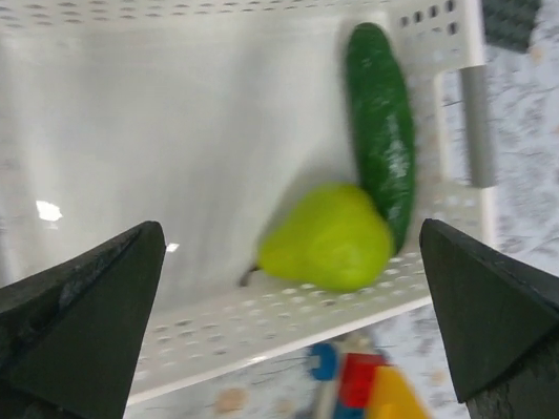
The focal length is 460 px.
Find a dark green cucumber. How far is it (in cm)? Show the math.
Pixel: (382, 130)
Edge pixels: (369, 23), (398, 249)
Size in the image = √((398 - 369)² + (249 - 23)²) = 228 px
True size ≈ 16.3 cm
Depth = focal length · true size / size in the image = 460 · 16.3 / 228 = 32.9 cm
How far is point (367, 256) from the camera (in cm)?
28.5
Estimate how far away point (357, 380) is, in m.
0.322
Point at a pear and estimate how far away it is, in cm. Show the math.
Pixel: (327, 250)
Edge pixels: (296, 281), (373, 203)
Size in the image = √((373 - 296)² + (281 - 203)²) = 110 px
True size ≈ 7.2 cm
Depth = focal length · true size / size in the image = 460 · 7.2 / 110 = 30.1 cm
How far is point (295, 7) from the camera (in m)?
0.304
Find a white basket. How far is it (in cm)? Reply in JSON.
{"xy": [139, 87], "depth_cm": 29.2}
